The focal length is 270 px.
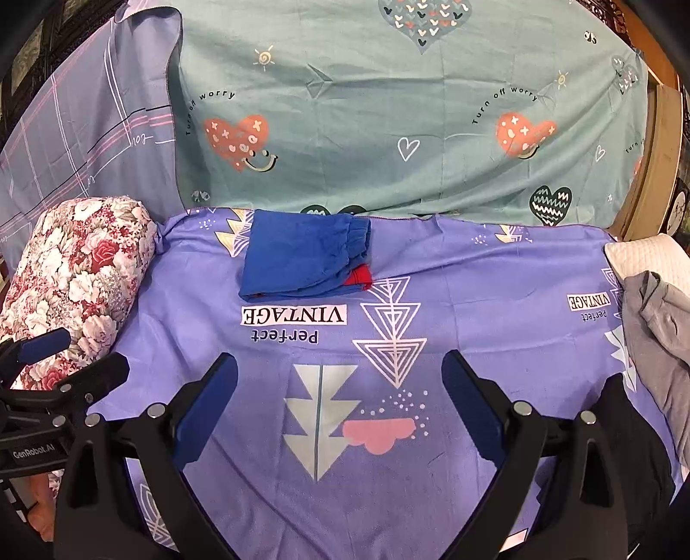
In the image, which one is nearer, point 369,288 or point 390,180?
point 369,288

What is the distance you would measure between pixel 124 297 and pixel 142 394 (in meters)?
0.207

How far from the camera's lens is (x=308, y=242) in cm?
44.1

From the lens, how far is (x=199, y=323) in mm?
396

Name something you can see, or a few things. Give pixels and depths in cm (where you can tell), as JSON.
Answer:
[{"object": "grey garment", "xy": [660, 319]}, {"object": "white pillow", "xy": [647, 259]}, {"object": "black garment", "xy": [634, 448]}, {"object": "purple cloth", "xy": [475, 293], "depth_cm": 40.0}]

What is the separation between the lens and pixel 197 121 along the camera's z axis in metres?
0.407

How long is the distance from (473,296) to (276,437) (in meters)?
0.362

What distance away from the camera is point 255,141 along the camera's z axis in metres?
0.445

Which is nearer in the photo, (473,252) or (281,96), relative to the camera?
(281,96)

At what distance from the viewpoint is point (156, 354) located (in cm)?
35.8

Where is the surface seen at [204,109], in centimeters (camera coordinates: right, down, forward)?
(-26.9, -33.7, 38.7)

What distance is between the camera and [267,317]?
395 millimetres

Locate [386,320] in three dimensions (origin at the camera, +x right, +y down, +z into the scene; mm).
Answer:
(65, 57, 383)

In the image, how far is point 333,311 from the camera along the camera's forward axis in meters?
0.398

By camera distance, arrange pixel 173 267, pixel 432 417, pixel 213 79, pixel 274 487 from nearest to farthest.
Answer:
pixel 274 487 → pixel 432 417 → pixel 213 79 → pixel 173 267

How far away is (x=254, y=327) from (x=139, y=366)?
0.232 meters

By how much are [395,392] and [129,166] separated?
620 mm

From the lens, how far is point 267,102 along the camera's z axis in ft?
1.235
